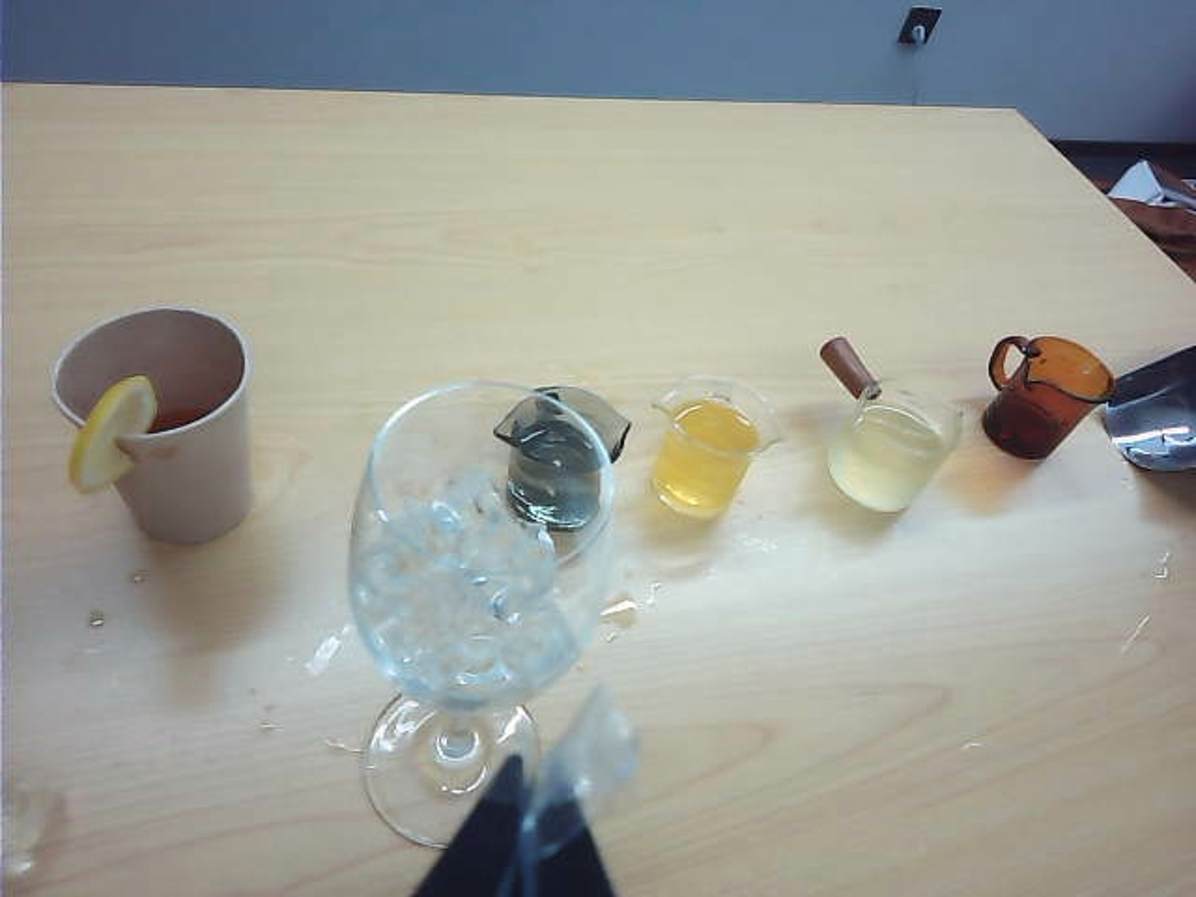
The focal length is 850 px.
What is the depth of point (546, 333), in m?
0.55
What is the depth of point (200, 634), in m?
0.38
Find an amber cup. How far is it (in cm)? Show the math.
Location: (1060, 382)
Edge pixels: (987, 432), (1079, 345)
Apparent span = √((1079 - 987)² + (432 - 345)²) = 127 px
True span ≈ 7.9 cm
Distance from the camera = focal length × true span / apparent span = 850 × 7.9 / 127 = 52.9 cm
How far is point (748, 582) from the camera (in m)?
0.46
